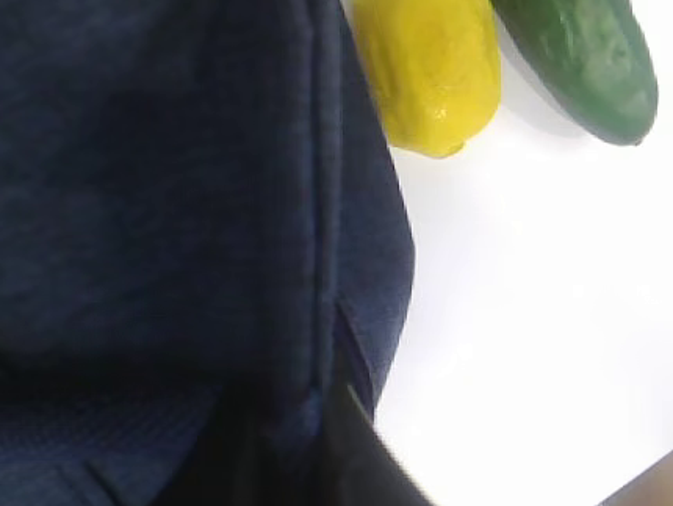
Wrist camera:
Seen from the camera, point <490, 478> lies at a depth of 34.2 cm.
The straight-line distance between point <459, 112> and point <651, 279> is 16.6 cm.
Point <547, 198> and point <327, 397> differ in depth, and the closer of them is point <327, 397>.
